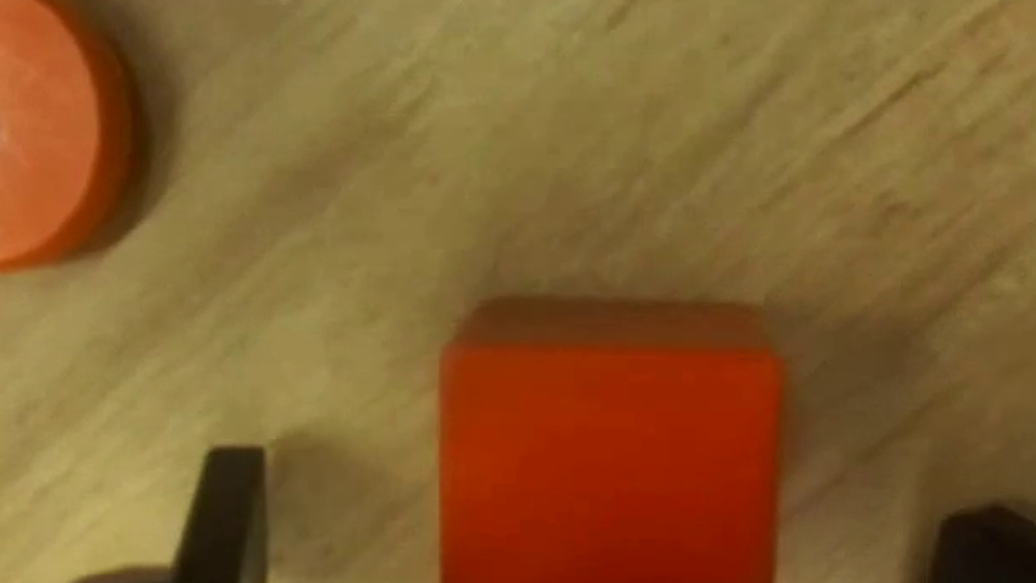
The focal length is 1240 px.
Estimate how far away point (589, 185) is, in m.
0.149
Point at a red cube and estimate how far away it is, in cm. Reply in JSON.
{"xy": [610, 483], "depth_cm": 12.1}
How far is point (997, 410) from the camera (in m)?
0.144
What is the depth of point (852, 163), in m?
0.142
